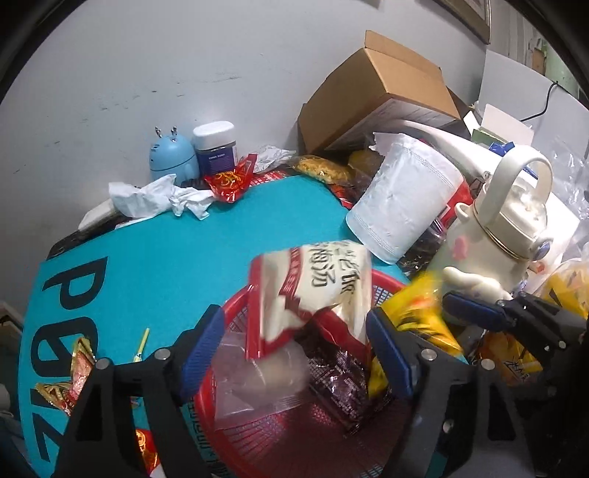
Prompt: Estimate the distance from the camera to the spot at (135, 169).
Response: 32.4 cm

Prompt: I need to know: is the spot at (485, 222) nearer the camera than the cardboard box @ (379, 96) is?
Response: Yes

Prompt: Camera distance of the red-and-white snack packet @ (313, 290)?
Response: 12.1 cm

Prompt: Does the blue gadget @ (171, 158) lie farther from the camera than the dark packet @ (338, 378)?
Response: Yes

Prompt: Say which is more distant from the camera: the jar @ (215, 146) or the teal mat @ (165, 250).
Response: The jar

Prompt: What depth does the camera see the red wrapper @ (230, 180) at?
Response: 31.8 cm

